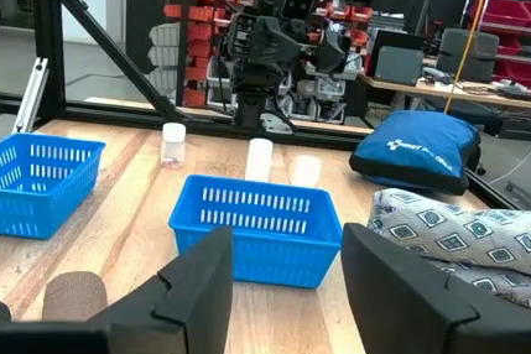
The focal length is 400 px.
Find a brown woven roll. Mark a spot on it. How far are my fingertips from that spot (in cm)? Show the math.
Where the fingertips would meet: pixel (284, 241), depth ≈ 10.9 cm
Brown woven roll: pixel (76, 293), depth ≈ 28.6 cm
Ahead = object depth − fingertip depth = 28.6 − 10.9 = 17.7 cm
Right of the fingertips ≈ -13.1 cm
Down from the fingertips ≈ 6.8 cm
Total distance = √(ahead² + right² + down²) = √(17.7² + (-13.1)² + 6.8²) = 23.0 cm
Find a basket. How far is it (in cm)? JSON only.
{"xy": [31, 194], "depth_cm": 35.2}
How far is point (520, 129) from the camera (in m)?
3.56
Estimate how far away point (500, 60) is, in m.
3.45
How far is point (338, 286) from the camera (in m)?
0.38
